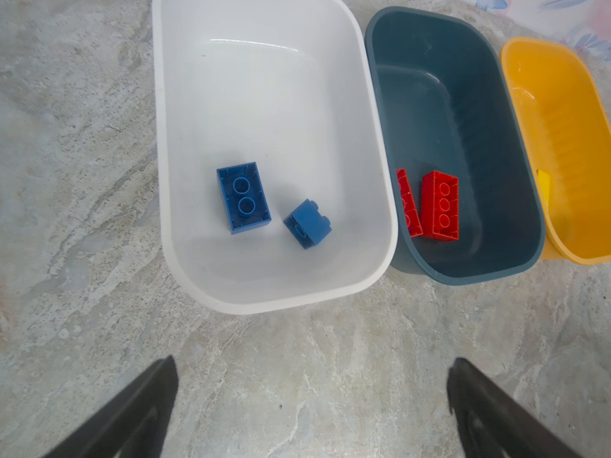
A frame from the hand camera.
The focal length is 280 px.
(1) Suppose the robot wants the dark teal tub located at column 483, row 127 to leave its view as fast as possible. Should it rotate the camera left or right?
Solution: Left.
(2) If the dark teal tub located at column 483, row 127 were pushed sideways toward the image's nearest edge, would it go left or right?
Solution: Right.
